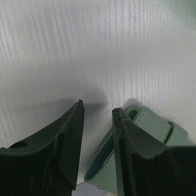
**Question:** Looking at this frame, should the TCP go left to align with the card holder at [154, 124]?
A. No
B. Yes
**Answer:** A

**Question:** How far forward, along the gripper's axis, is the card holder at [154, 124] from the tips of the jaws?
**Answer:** 0.5 cm

